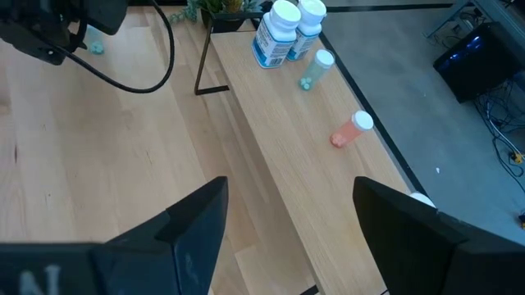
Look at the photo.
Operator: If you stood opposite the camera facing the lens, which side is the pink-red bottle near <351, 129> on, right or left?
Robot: Left.
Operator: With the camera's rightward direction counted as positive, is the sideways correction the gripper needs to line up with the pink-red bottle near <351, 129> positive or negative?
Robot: Positive.
